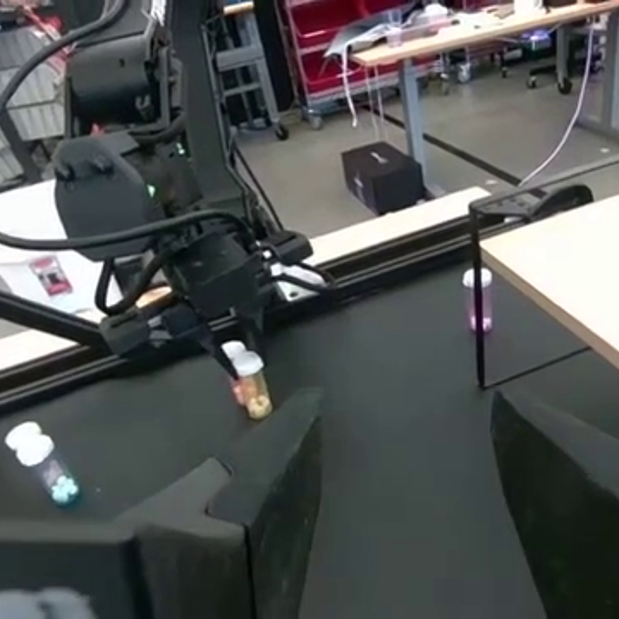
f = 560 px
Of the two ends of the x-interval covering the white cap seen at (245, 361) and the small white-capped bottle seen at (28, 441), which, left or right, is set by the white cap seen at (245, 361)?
right
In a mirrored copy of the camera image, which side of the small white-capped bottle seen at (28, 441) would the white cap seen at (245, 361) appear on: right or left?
left
